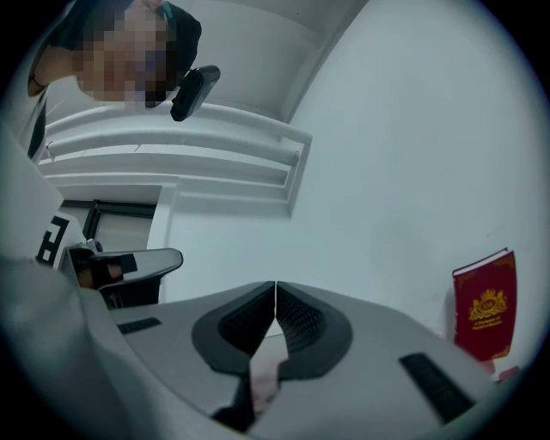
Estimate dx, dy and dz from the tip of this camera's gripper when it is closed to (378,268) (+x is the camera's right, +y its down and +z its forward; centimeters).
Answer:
(39.6, 14.1, 29.6)

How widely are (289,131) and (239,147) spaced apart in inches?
13.26

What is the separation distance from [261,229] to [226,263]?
32.0 cm

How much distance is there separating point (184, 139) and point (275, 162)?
2.292ft

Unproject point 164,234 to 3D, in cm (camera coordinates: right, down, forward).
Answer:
(-62.7, 9.2, 59.1)

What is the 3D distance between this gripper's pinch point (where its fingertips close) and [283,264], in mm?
784

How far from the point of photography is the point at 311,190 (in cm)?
79.1

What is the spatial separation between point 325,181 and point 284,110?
4.377ft

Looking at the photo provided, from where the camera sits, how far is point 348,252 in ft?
1.763

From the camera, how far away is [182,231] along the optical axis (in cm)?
67.1

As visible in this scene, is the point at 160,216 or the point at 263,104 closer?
the point at 160,216

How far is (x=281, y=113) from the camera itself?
1429 millimetres

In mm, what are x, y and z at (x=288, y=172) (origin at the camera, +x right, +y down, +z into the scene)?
(100, -390, 1076)

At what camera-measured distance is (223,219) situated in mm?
810

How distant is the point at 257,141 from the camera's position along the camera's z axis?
2.667 ft

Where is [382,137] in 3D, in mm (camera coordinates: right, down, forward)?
(421, -317, 381)

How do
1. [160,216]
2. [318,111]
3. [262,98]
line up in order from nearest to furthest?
1. [160,216]
2. [318,111]
3. [262,98]

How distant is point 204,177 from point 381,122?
1.084m

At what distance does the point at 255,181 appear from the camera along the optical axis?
1.036 meters

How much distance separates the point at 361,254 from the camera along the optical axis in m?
0.477

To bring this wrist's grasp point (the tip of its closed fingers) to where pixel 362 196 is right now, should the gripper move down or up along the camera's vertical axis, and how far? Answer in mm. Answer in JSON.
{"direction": "up", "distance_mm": 143}

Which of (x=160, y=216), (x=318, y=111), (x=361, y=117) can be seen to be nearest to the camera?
(x=361, y=117)

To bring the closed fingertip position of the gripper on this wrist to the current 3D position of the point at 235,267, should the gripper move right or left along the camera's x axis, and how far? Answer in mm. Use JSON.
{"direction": "left", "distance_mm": 233}

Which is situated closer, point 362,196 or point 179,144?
point 362,196

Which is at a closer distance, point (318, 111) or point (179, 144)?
point (179, 144)

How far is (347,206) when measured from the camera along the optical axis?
55.5 cm

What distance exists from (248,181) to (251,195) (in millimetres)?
129
